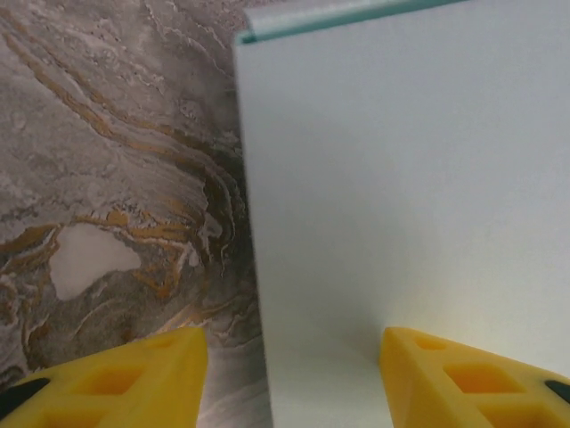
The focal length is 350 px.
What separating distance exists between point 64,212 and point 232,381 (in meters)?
0.076

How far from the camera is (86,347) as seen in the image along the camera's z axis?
92 mm

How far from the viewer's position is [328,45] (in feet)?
0.283

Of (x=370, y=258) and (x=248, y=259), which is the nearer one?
(x=370, y=258)

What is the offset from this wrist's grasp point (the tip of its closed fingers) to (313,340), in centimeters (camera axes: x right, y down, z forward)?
(0.5, 0.1, 0.6)

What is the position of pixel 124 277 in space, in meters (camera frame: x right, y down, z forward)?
(-0.047, 0.018, 0.098)

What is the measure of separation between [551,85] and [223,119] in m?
0.093

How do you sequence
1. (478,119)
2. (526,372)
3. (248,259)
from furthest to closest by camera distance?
1. (248,259)
2. (478,119)
3. (526,372)

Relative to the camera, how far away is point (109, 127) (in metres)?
0.097

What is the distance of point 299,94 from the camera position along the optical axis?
8.9 cm

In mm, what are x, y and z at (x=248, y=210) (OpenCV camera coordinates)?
(-15, -1, 125)

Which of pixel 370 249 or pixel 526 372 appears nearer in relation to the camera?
pixel 526 372

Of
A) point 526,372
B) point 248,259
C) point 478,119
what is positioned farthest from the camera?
point 248,259

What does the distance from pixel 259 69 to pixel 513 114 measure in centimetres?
6.4

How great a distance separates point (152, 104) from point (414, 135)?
75 millimetres

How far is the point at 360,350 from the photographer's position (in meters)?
0.098

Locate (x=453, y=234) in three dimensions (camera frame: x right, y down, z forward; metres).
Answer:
(0.043, 0.005, 0.092)

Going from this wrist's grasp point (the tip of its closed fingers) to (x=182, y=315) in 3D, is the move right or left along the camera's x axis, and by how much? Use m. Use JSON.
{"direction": "left", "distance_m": 0.035}

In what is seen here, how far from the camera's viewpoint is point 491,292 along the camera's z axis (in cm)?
9.4

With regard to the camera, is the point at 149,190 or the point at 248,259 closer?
the point at 149,190

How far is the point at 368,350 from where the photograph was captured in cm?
9.8

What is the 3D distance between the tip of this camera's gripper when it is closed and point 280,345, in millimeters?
9

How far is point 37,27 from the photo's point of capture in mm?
86

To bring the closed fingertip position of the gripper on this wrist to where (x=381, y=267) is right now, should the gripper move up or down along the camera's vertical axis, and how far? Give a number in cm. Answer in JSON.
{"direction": "up", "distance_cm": 2.1}

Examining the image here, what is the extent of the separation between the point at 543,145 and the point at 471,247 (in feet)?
0.101

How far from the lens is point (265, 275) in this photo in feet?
0.319

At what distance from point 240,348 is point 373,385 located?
4.7cm
